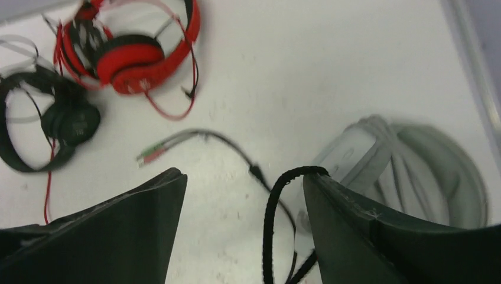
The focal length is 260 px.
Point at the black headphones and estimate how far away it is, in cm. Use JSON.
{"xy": [70, 119], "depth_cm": 33.5}
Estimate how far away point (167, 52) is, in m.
0.380
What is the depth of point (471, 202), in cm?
25.9
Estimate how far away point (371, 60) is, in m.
0.346
